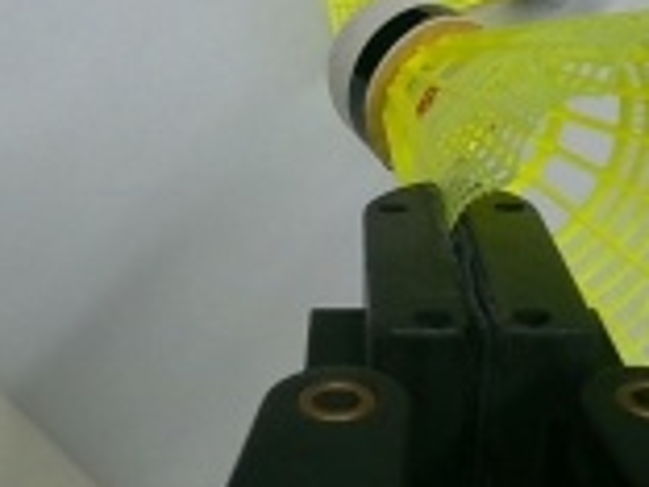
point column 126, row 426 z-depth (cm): 25.3
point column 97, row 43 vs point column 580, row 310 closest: point column 580, row 310
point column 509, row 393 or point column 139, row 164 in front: point column 509, row 393
